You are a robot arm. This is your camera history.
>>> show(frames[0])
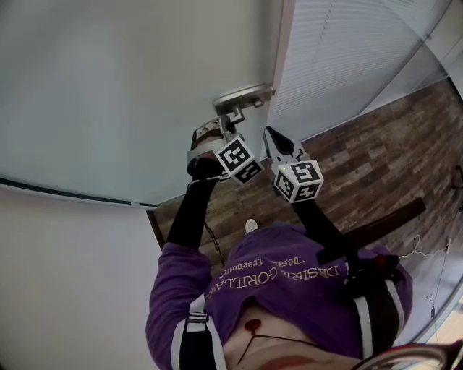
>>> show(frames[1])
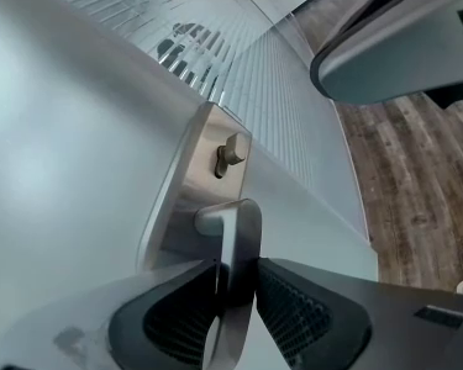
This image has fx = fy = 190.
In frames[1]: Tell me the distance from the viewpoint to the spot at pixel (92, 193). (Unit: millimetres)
155 mm
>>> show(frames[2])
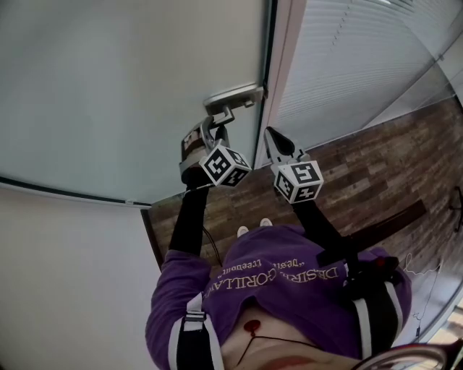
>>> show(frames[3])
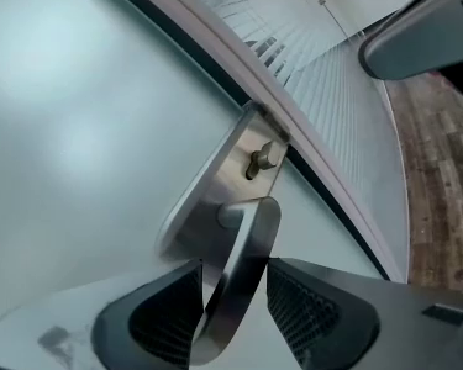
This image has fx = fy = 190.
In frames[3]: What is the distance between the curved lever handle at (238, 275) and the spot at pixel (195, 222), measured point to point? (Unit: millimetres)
74 mm
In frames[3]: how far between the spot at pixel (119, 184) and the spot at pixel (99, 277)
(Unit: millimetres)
71 mm
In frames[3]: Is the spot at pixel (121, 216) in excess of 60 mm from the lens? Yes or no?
yes
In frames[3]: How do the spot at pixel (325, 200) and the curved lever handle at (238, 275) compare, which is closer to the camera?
the curved lever handle at (238, 275)
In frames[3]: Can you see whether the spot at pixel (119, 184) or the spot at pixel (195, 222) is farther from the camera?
the spot at pixel (195, 222)
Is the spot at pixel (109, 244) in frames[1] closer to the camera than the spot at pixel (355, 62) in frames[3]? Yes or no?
yes
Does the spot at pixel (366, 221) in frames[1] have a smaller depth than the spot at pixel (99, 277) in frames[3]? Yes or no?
no
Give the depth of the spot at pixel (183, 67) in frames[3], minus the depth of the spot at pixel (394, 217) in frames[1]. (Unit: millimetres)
-527 mm
